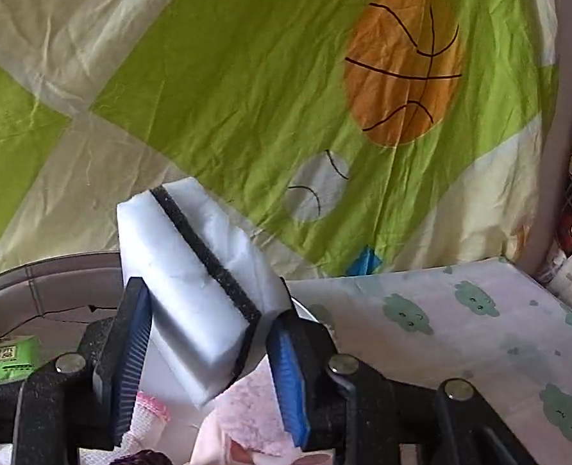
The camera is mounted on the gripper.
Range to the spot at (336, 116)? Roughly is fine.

35 centimeters.

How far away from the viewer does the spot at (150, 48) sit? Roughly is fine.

27 centimeters.

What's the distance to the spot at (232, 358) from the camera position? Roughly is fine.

10 centimeters.

